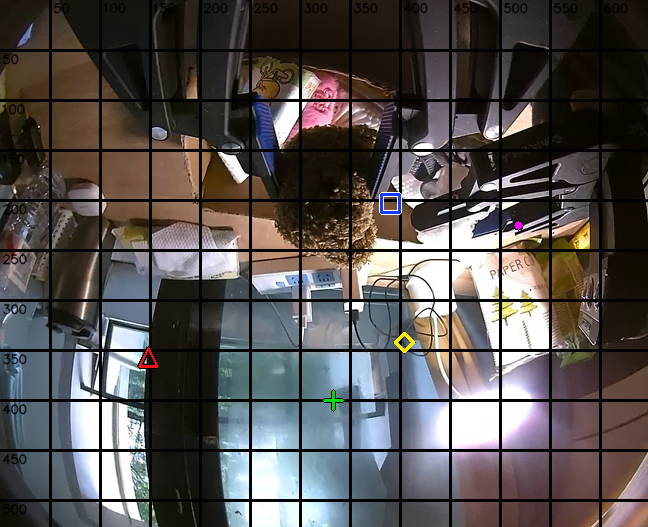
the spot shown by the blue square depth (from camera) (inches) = 10.2
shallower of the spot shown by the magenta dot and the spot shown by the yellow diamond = spot shown by the magenta dot
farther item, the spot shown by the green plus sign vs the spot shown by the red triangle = spot shown by the green plus sign
